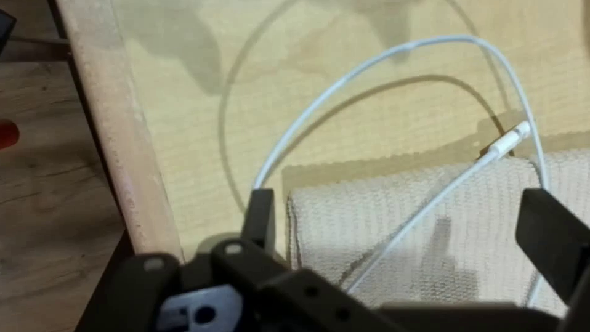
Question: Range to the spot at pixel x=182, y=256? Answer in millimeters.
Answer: 228

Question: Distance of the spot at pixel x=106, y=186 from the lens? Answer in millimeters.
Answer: 1059

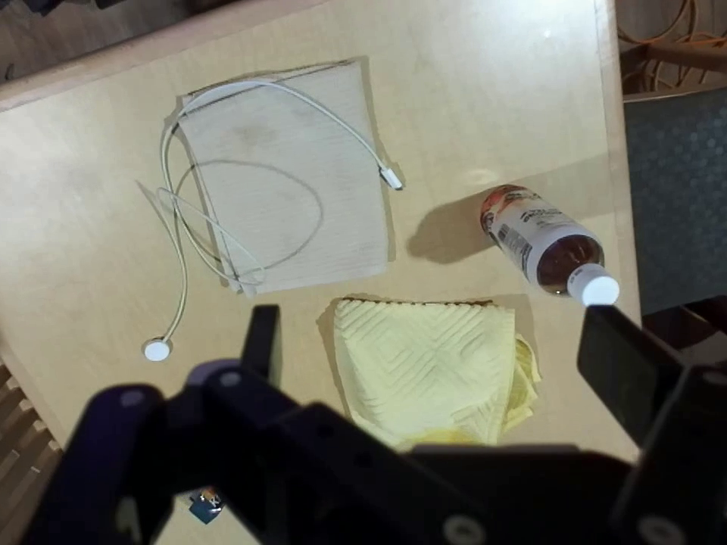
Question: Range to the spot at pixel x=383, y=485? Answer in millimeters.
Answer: 80

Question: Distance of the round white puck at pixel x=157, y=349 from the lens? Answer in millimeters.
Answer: 644

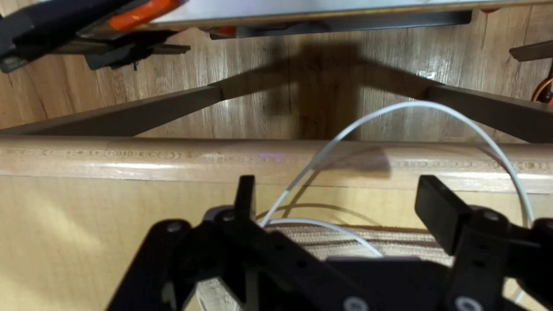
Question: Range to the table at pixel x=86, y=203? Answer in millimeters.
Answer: 239

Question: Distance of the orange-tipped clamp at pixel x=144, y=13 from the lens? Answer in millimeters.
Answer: 159

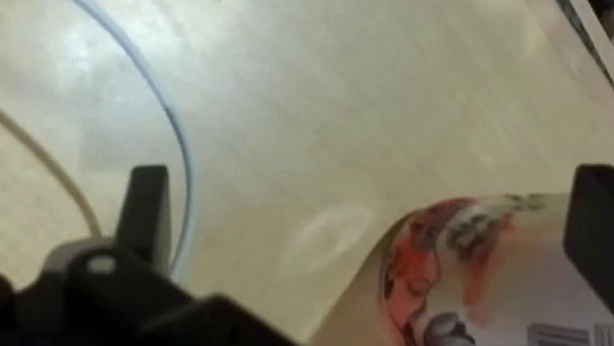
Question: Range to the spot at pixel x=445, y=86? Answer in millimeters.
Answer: 292

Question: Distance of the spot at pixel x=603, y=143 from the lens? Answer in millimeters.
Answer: 335

